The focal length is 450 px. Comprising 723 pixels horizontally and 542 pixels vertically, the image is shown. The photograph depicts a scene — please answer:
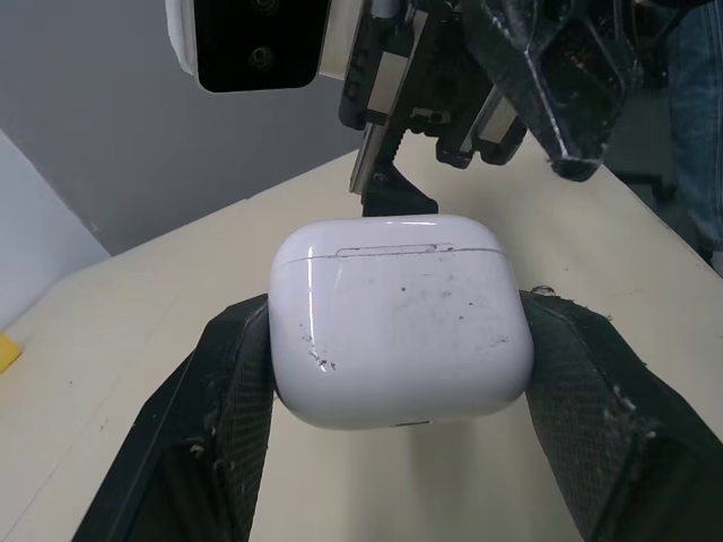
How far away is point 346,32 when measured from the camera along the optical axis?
0.403 feet

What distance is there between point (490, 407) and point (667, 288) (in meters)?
0.15

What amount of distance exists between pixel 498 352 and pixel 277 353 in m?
0.04

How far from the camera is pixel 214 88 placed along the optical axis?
12.2 cm

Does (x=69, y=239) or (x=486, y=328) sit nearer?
(x=486, y=328)

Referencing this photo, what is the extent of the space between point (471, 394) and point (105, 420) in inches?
12.30

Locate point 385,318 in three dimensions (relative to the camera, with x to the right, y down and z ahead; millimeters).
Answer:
(4, 8, 81)

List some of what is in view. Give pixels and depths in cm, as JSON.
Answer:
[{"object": "case", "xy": [402, 322], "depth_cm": 8.1}]

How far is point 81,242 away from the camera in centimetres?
78.5

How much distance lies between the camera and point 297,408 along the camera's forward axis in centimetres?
8.1

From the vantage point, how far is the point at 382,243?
0.296ft

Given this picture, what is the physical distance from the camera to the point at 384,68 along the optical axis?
0.12m

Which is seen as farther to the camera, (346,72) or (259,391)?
(346,72)

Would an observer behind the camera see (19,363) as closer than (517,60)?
No

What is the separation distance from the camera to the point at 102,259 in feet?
2.65

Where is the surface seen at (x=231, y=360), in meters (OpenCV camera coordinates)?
(-0.021, 0.014, 0.070)

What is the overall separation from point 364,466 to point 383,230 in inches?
4.74

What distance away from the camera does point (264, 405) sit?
0.275 feet
